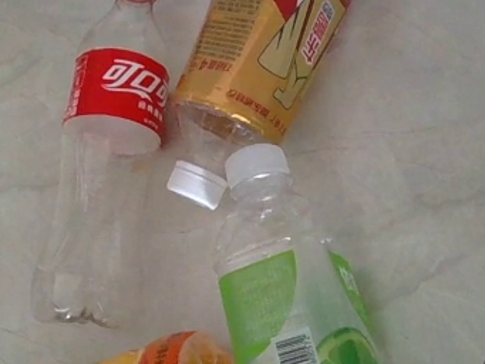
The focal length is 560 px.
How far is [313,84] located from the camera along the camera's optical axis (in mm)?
332

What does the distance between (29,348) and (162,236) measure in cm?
12.2

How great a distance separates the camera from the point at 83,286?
0.298 meters

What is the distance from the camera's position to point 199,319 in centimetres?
31.4

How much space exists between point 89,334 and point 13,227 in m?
0.117

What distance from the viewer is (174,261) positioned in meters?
0.334

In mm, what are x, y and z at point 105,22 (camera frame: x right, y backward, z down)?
(-89, -355, -104)

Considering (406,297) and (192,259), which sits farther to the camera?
(192,259)

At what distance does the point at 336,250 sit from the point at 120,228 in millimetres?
127

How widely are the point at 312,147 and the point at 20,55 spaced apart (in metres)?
0.295

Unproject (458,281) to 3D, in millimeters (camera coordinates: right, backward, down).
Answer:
(98, -264, 45)

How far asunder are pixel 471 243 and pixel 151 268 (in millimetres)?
178

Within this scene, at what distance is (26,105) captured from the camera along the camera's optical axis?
17.61 inches

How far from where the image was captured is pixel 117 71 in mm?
326

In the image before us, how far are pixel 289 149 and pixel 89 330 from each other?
0.167 meters

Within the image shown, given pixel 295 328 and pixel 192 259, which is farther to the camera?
pixel 192 259

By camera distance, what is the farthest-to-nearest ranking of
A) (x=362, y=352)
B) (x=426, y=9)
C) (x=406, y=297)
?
1. (x=426, y=9)
2. (x=406, y=297)
3. (x=362, y=352)

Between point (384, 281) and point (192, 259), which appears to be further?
point (192, 259)

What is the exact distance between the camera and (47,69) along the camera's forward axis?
45.1cm

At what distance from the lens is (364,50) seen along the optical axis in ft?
1.066

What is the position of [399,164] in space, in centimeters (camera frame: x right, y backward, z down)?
(7.9, -29.4, -0.9)

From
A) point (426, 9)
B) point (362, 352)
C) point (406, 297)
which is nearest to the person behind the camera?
point (362, 352)

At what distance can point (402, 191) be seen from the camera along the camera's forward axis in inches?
11.37
